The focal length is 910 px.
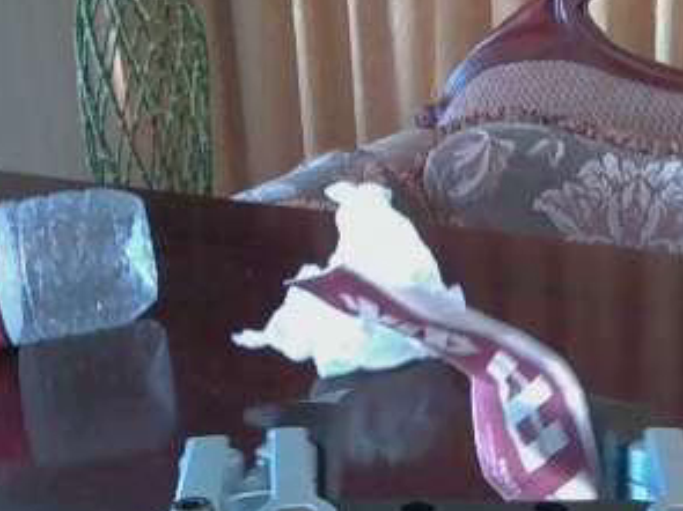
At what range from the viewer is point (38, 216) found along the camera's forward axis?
0.40 m

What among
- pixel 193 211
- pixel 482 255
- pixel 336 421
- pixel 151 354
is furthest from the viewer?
pixel 193 211

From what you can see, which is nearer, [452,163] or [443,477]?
[443,477]

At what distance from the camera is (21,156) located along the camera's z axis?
108.97 inches

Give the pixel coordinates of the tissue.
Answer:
(348, 308)

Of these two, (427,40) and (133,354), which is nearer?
(133,354)

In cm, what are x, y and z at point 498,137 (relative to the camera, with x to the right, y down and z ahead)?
(26.2, -19.6, 148.4)

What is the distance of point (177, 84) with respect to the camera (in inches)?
81.93

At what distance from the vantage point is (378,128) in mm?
2571

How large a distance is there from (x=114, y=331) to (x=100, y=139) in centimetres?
181.4

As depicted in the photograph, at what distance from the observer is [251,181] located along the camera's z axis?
2.88 meters

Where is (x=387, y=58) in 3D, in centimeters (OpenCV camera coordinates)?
(13.1, -55.2, 251.7)

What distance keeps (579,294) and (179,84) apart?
1802mm

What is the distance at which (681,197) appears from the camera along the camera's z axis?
133.0 centimetres

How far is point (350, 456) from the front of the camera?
0.976 feet

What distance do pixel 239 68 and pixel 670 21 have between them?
1312mm

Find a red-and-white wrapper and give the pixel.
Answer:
(522, 403)

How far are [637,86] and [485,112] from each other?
11.08 inches

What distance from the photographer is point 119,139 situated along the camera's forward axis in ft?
7.21
